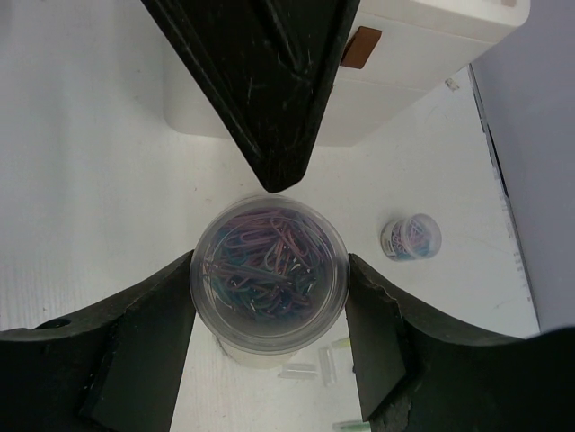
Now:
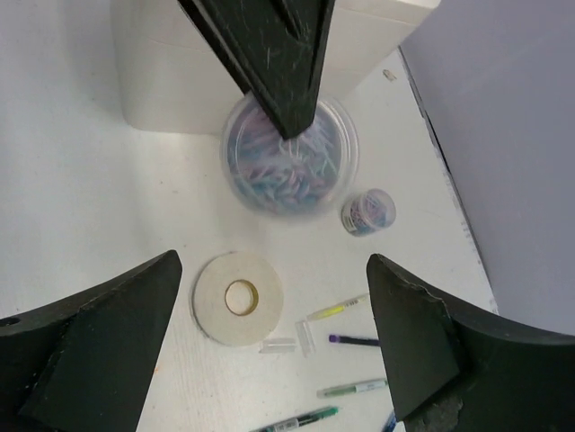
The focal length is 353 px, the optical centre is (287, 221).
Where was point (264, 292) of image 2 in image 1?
hidden
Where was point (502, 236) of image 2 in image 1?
[561, 275]
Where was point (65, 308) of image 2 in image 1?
on the gripper
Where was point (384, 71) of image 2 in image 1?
[447, 80]
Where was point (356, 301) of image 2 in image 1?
hidden
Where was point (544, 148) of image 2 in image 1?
out of view
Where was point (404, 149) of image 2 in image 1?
[459, 168]
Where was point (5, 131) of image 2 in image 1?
[49, 128]
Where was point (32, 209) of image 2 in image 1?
[67, 208]
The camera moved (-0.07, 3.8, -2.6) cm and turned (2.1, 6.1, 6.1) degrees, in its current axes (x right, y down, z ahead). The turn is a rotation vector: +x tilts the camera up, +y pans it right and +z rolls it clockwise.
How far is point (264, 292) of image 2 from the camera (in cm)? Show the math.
Match in image 1: hidden, so can't triangulate
Depth by eye ≈ 43.3 cm
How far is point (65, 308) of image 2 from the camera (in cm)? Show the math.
Match in image 1: it moves with the camera, so can't triangulate
Depth by eye ≈ 8.5 cm
